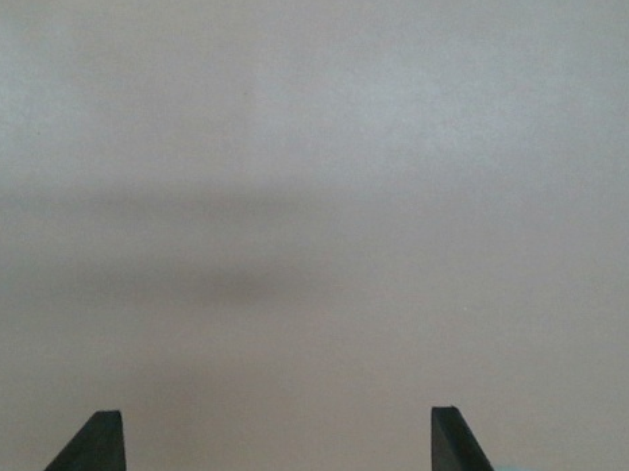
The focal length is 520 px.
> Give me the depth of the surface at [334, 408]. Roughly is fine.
64 centimetres
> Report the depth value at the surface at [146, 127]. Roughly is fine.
59 centimetres
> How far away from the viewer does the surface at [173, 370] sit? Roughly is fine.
64 centimetres
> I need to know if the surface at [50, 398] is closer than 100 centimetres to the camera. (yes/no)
yes
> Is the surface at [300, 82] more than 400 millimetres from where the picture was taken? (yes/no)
yes
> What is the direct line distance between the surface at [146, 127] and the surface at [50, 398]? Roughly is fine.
36 centimetres
